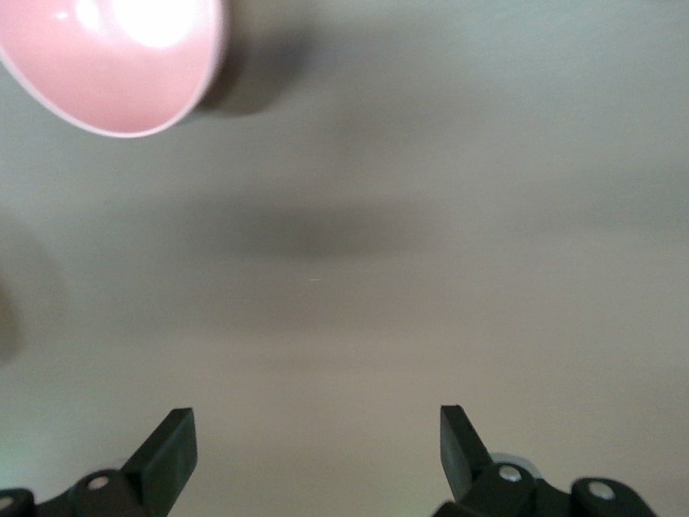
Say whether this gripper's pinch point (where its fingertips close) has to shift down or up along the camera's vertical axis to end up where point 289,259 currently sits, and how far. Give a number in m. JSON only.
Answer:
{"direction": "up", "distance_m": 0.061}

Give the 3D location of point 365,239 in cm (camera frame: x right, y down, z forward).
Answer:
(1.4, -1.6, 32.2)

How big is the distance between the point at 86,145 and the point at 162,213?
0.075 meters

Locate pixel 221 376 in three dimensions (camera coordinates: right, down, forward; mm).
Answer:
(-128, 118, 422)

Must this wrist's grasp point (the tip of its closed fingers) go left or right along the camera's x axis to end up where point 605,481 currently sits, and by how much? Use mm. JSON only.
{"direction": "right", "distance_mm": 71}

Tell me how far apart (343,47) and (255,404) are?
34.5cm

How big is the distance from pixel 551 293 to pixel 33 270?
1.512ft

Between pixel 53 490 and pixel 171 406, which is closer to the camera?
pixel 171 406

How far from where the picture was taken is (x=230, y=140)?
0.301 metres

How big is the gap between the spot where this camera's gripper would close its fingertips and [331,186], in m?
0.182

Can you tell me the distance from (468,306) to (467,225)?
0.233ft

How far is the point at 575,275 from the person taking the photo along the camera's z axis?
1.014 feet

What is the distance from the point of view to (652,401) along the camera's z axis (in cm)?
35.2

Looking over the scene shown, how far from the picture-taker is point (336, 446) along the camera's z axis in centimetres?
44.5

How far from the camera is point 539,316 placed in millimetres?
329

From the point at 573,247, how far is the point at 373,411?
23.8 cm

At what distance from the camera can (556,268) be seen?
0.309 metres

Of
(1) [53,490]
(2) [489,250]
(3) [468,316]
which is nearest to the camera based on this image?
(2) [489,250]

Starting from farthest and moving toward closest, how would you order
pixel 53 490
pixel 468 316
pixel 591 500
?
pixel 53 490, pixel 468 316, pixel 591 500

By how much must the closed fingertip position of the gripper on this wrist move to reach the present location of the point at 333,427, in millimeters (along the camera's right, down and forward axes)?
(-4, 113, 267)

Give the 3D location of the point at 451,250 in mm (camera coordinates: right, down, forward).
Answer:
(79, -7, 315)

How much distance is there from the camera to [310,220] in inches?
12.67

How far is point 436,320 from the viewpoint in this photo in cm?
34.7

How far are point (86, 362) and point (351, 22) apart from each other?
0.425m

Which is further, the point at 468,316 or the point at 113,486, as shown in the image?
the point at 468,316

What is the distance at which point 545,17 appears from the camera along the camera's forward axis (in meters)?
0.236

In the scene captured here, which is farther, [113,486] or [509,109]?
[509,109]
